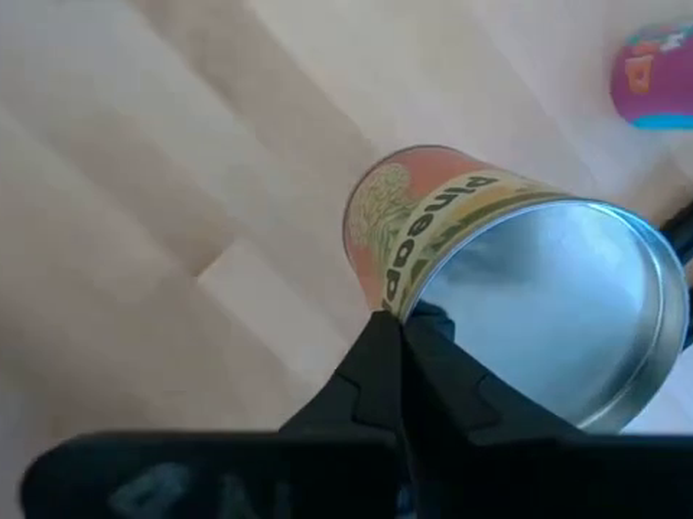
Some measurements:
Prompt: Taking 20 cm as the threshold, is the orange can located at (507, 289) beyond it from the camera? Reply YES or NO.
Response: NO

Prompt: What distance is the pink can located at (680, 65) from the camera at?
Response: It's roughly 24.2 cm from the lens.

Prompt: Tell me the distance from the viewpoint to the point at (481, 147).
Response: 29.9 cm from the camera.

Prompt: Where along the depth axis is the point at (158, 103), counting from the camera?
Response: It's 27.5 cm away.

